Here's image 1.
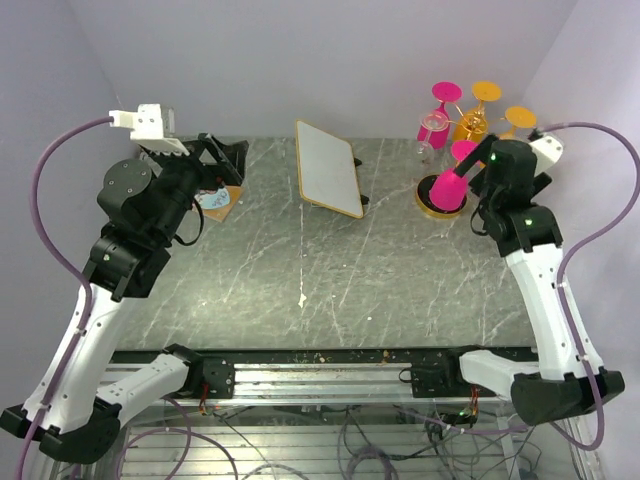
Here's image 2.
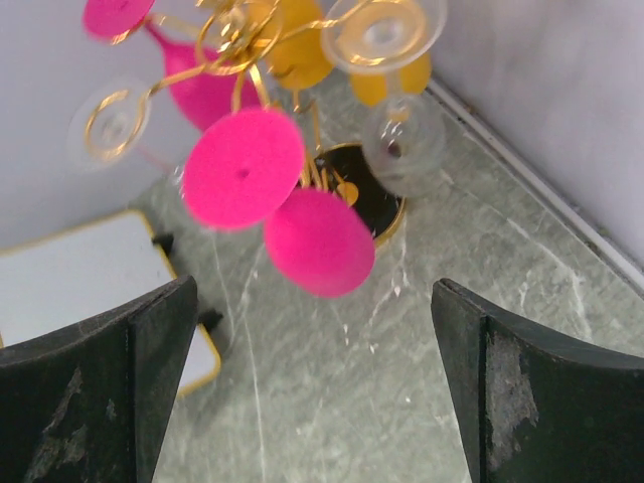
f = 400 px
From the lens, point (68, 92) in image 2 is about forty-eight centimetres away.
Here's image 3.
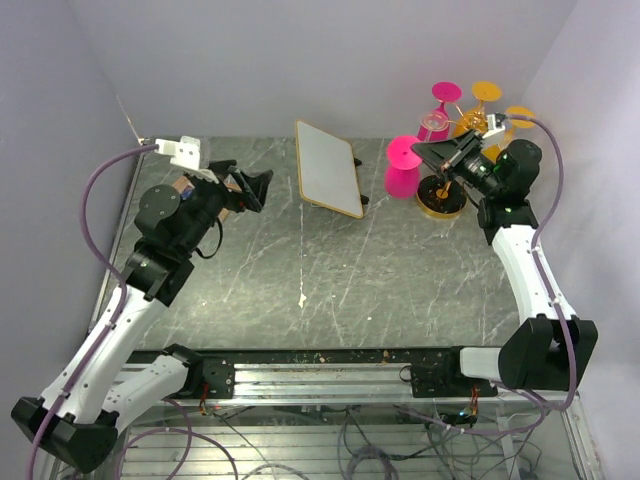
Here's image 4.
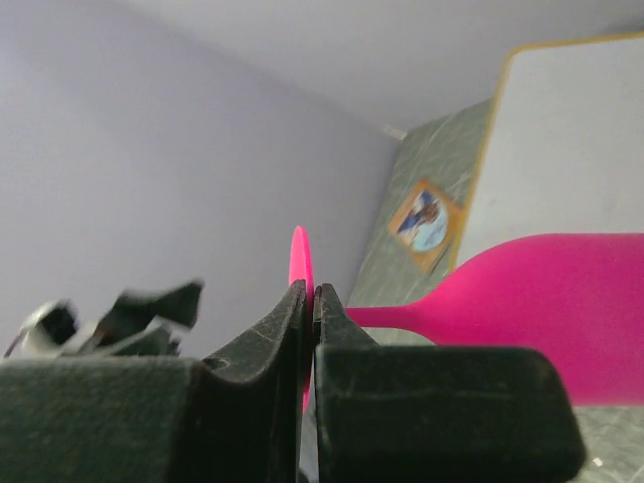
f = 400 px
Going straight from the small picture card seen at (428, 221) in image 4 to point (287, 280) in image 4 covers thirty-six centimetres.
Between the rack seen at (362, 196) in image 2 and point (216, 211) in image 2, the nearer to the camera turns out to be point (216, 211) in image 2.
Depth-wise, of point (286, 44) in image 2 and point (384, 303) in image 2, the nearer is point (286, 44) in image 2.
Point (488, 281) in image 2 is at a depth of forty-five centimetres.
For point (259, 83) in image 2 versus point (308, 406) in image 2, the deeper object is point (308, 406) in image 2.
